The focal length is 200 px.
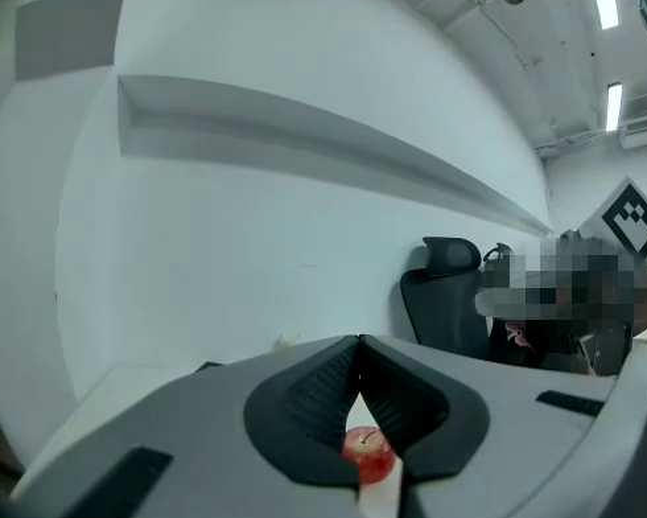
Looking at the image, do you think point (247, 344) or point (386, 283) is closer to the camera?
point (247, 344)

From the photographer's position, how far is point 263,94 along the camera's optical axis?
0.450 meters

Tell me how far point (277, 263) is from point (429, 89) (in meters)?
1.137

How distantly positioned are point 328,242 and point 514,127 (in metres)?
2.976

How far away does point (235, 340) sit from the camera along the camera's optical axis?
574 mm

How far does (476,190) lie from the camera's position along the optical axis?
101.8 cm

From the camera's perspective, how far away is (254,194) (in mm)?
600

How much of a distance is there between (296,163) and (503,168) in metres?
1.615

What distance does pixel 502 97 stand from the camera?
149.0 cm

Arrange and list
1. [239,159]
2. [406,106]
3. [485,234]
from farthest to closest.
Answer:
[485,234]
[406,106]
[239,159]

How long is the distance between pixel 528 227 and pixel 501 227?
1260 mm

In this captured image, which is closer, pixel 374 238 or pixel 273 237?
pixel 273 237

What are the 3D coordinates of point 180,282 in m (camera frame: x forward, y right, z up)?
(0.521, -0.403, -0.070)

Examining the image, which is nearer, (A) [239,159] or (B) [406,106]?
(A) [239,159]

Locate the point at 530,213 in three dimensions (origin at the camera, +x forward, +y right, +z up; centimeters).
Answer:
(138.3, 214.4, 44.2)

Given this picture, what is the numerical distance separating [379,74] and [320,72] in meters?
0.298

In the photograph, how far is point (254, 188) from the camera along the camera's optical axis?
1.969 ft

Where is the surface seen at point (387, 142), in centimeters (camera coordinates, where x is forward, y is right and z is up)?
(65.2, 23.2, 44.5)

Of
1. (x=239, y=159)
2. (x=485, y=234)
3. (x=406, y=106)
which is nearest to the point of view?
(x=239, y=159)

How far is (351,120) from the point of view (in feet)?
1.819

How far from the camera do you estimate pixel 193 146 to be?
52.3 centimetres

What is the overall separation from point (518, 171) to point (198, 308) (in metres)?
2.591

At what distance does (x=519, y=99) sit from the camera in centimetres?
145.5
